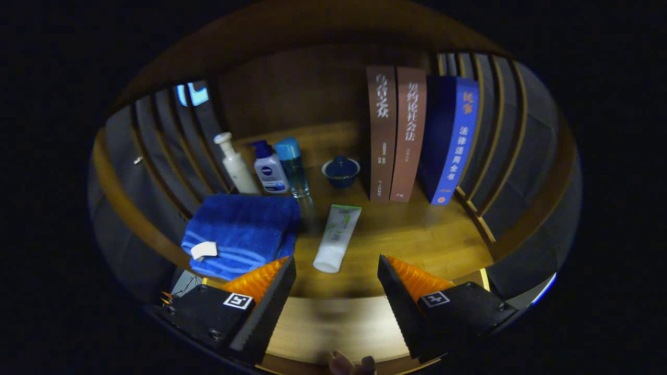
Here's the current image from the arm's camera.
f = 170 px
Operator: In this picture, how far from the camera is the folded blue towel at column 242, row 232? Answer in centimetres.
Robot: 18.9 centimetres
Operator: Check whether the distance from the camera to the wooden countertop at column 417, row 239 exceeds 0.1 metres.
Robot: Yes
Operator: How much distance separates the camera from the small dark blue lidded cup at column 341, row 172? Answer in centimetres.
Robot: 30.3 centimetres
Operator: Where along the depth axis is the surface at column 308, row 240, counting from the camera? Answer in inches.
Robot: 9.7 inches
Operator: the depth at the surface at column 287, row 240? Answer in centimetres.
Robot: 23.0 centimetres
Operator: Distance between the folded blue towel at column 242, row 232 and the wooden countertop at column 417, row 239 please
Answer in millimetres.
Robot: 242 millimetres
